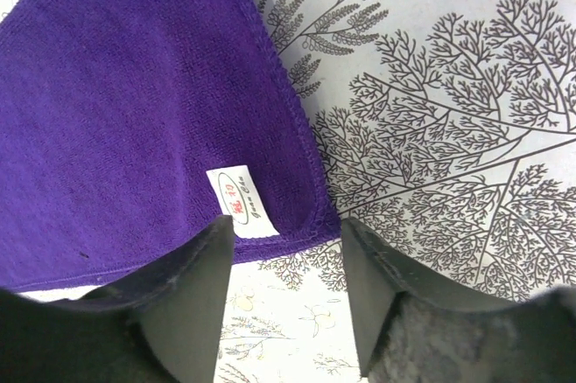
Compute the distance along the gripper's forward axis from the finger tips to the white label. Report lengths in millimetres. about 15 mm
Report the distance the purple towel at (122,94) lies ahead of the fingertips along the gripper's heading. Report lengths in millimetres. about 51 mm
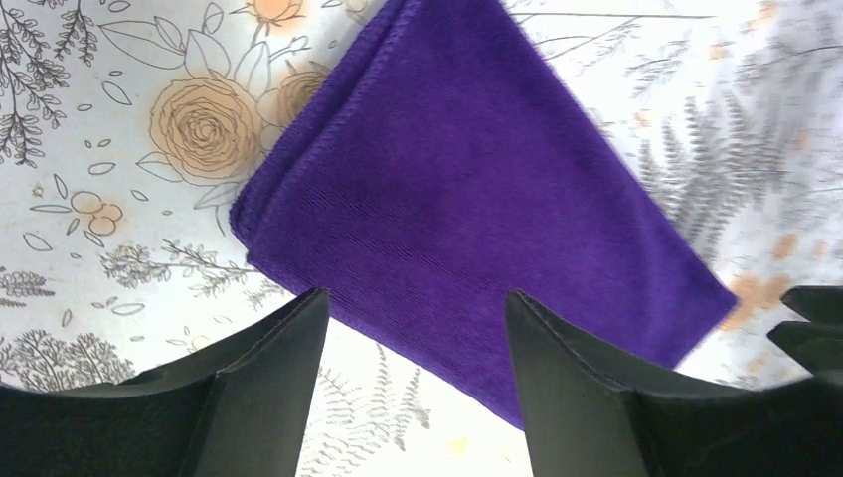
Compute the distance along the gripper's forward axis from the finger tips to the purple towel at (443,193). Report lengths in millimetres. about 66 mm
